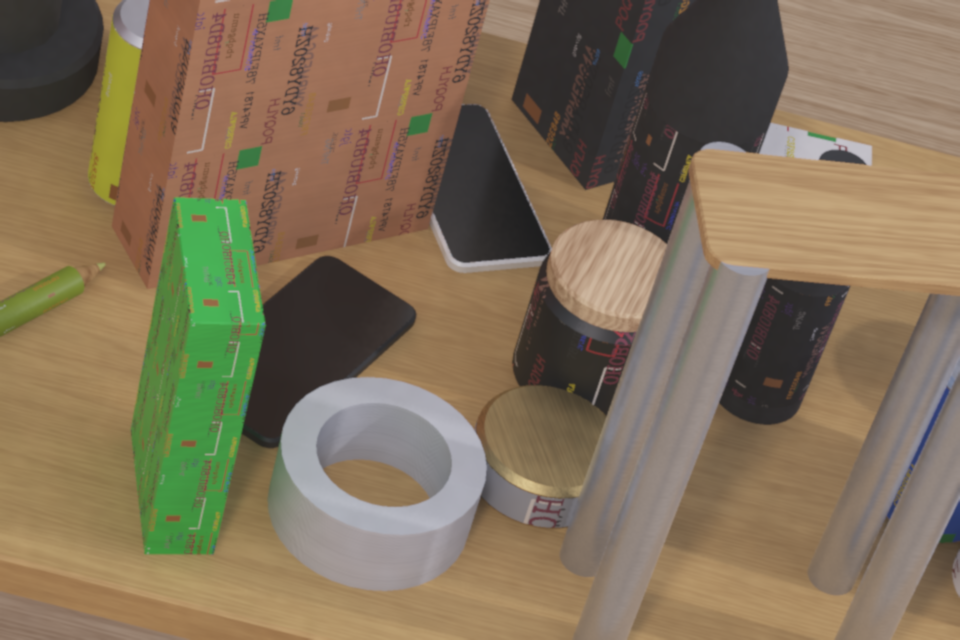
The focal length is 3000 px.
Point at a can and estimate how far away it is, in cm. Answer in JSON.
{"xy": [537, 452], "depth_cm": 169.0}
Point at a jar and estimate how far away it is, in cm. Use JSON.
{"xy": [587, 309], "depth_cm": 169.6}
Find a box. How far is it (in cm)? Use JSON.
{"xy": [196, 375], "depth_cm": 152.7}
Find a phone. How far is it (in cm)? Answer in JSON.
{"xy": [319, 340], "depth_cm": 175.4}
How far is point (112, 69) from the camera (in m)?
1.74
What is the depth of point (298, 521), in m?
1.63
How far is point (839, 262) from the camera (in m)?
1.44
